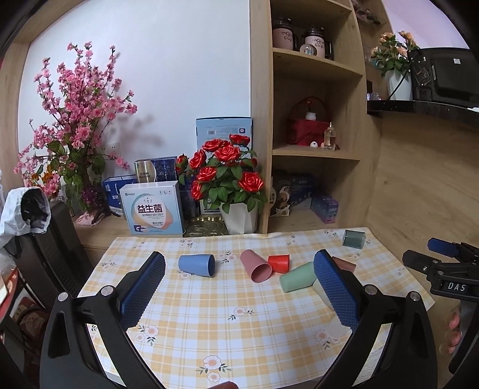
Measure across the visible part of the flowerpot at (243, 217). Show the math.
Physical span ~ 13.6 cm
Edges: (223, 219), (256, 217)
Span in the image = sqrt((256 - 223)**2 + (219 - 217)**2) = 33 px
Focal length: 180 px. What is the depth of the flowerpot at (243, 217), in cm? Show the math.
Depth = focal length * physical span / span in the image = 180 * 13.6 / 33 = 74.2 cm
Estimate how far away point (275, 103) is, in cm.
87.4
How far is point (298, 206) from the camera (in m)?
1.044
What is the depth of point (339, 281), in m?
0.075
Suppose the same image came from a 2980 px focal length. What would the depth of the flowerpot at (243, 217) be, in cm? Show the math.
Depth = focal length * physical span / span in the image = 2980 * 13.6 / 33 = 1228.1 cm
